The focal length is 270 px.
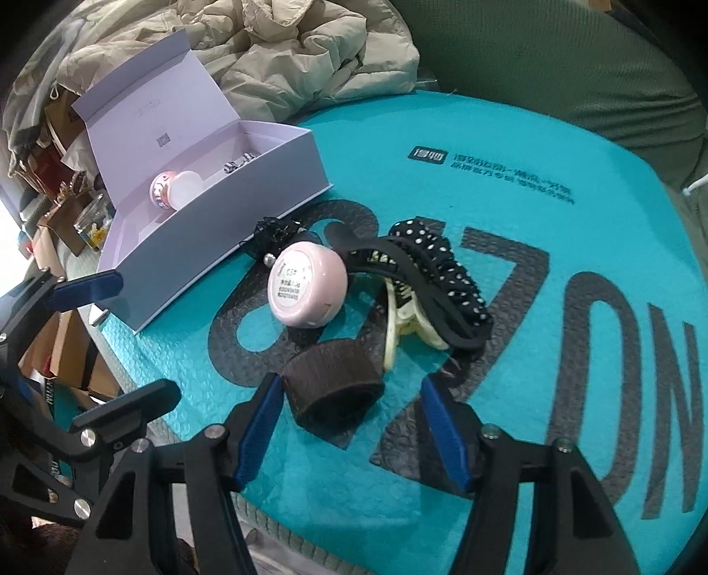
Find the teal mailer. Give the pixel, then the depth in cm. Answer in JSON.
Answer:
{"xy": [553, 177], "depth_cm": 21.5}

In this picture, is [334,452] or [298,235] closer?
[334,452]

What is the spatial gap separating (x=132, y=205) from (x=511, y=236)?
45.4 centimetres

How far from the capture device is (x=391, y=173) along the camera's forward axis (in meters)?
0.244

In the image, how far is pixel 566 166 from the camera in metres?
0.225

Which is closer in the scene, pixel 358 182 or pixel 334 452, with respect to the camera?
pixel 334 452

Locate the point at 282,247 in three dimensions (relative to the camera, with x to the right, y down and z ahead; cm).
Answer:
(-4.9, -4.2, 18.4)

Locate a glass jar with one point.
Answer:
(93, 224)

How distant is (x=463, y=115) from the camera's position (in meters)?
0.319

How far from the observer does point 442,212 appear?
0.203 meters

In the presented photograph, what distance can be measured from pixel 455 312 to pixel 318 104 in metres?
0.476

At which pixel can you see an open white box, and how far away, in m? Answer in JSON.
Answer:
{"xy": [230, 226], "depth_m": 0.193}

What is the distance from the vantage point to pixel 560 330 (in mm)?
135

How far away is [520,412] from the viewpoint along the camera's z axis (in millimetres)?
117

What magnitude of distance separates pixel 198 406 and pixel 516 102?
660mm

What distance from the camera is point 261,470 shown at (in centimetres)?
12.2

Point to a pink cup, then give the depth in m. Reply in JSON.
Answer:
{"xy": [175, 190], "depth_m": 0.242}

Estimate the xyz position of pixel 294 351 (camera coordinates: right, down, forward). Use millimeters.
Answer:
(-35, 27, 160)

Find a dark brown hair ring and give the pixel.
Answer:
(334, 385)

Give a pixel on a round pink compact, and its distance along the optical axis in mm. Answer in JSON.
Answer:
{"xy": [308, 283], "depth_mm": 141}

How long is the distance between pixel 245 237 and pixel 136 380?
0.493ft

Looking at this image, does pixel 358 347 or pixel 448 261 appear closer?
pixel 358 347

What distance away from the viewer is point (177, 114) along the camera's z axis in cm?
26.4
